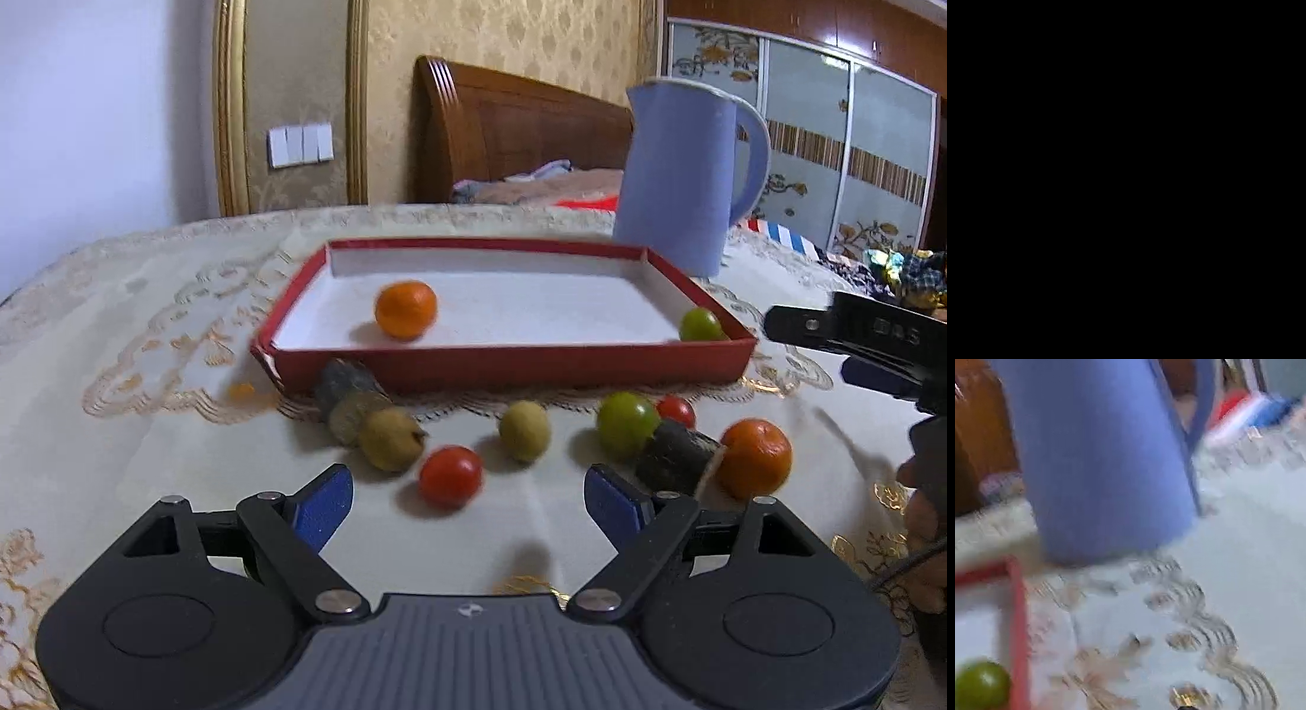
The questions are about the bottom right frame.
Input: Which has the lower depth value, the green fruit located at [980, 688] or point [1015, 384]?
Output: The green fruit located at [980, 688].
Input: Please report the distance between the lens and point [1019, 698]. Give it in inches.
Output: ~8.3 inches.
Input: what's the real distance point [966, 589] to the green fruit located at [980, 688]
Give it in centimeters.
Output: ~15.5 centimeters.
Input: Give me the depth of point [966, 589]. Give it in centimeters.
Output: ~36.2 centimeters.
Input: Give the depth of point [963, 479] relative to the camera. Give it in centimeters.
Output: ~127.2 centimeters.
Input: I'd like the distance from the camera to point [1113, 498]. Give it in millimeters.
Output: ~407 millimeters.
